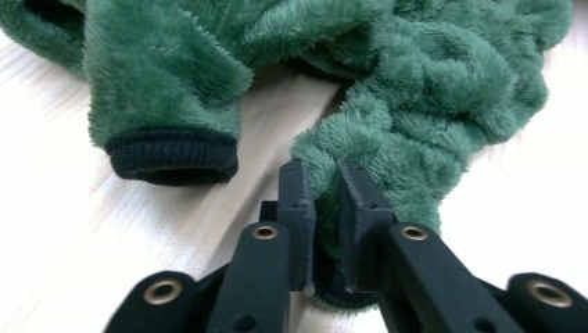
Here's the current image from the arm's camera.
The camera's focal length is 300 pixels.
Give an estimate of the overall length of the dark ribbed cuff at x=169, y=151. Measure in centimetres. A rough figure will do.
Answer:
4cm
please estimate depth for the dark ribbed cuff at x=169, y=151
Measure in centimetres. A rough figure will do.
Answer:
9cm
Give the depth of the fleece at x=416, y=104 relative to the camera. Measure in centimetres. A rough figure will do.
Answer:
11cm
